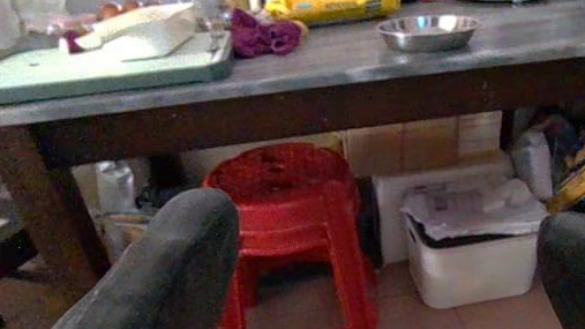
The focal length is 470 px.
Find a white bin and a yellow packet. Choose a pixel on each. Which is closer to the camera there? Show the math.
White bin: pixel (455, 276), depth ≈ 114.7 cm
Yellow packet: pixel (366, 1), depth ≈ 89.9 cm
Compare the depths: 89.9 < 114.7
Closer: yellow packet
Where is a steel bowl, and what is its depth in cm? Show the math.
Location: (458, 34)
Opposite edges: (381, 33), (472, 33)
Apparent size = 472 - 381 = 91 px
Real size ≈ 12.8 cm
Distance from the camera = focal length × real size / apparent size = 470 × 12.8 / 91 = 66.1 cm
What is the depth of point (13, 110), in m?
0.573
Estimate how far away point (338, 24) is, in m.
0.915
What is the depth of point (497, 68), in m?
0.663
